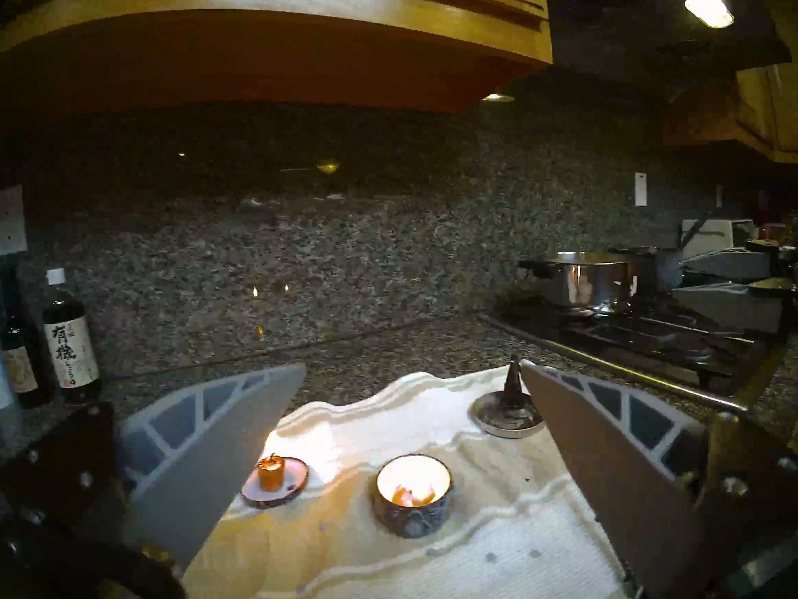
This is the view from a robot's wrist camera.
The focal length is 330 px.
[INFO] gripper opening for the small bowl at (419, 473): 5.9 centimeters
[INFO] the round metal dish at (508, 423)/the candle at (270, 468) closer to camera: the candle
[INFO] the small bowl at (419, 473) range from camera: 25.7 centimeters
